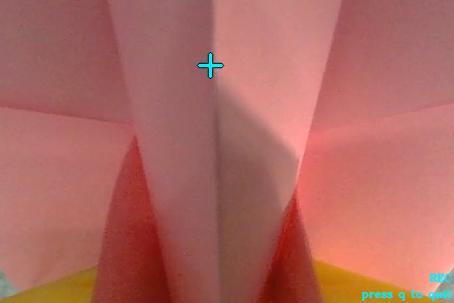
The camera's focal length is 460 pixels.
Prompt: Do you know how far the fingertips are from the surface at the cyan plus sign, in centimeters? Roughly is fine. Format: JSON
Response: {"result_cm": 5}

